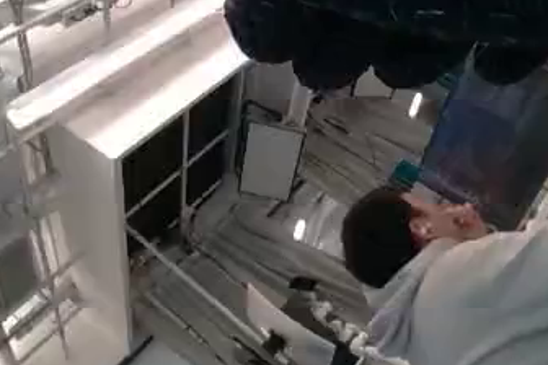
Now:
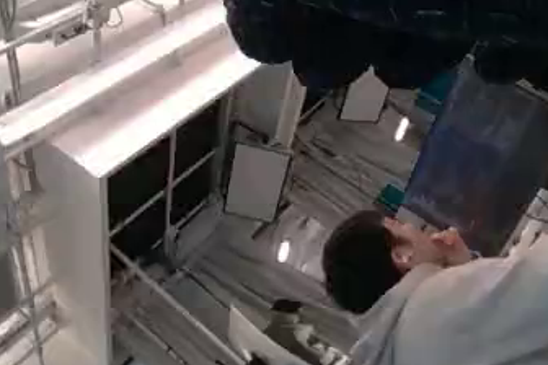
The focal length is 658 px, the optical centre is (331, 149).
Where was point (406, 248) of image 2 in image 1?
[425, 220]
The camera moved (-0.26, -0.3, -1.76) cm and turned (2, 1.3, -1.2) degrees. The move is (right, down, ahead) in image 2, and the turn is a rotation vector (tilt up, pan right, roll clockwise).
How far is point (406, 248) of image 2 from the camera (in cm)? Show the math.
In image 1: (425, 220)
Lens distortion: small
With the camera's turn undone = (425, 220) rotated by (-2, -1.3, 1.2) degrees = (408, 245)
Shift in y = 245 - 248 = -3 px, too small to triangulate
Estimated depth ~ 118.3 cm
